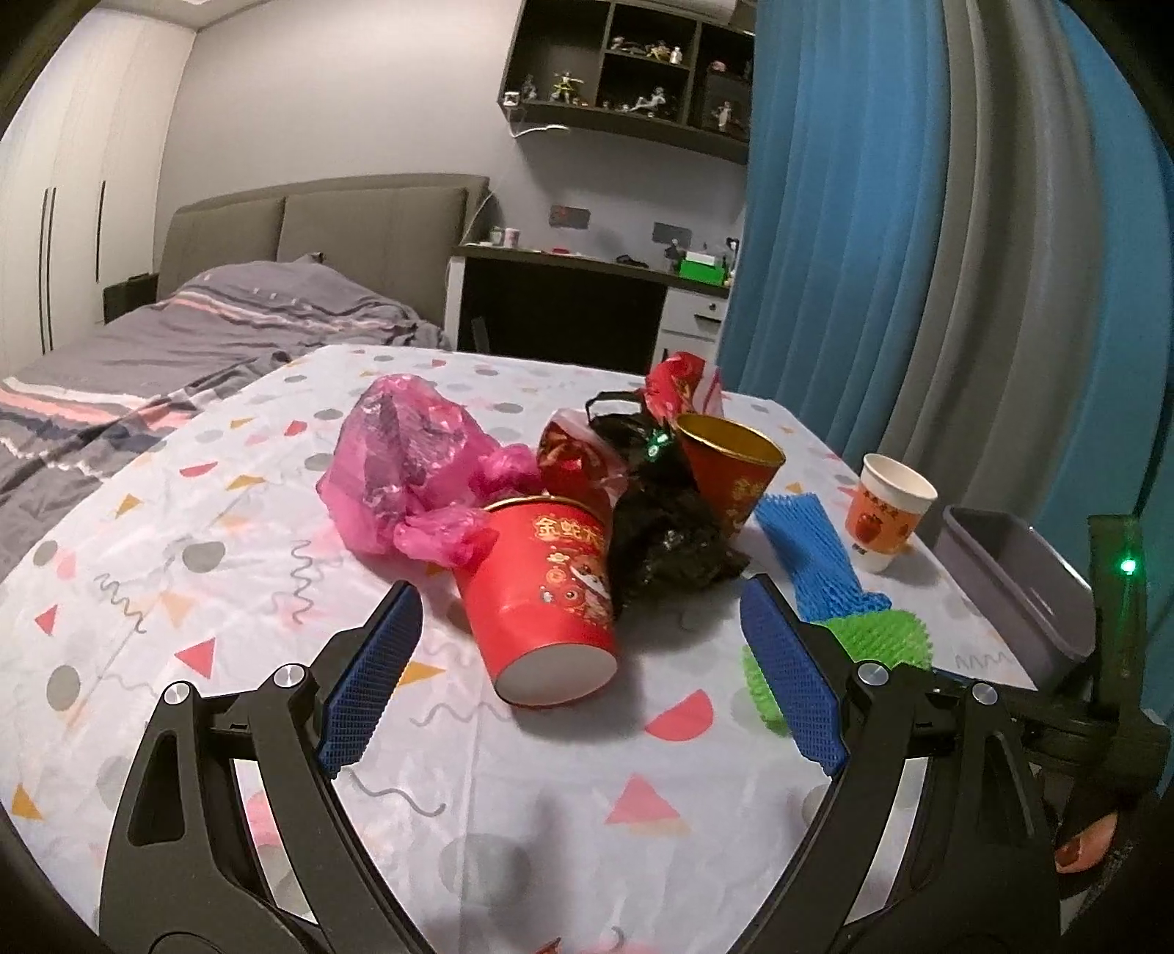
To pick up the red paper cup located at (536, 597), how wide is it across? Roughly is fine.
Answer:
6 cm
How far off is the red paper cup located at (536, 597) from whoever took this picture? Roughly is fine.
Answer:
17 cm
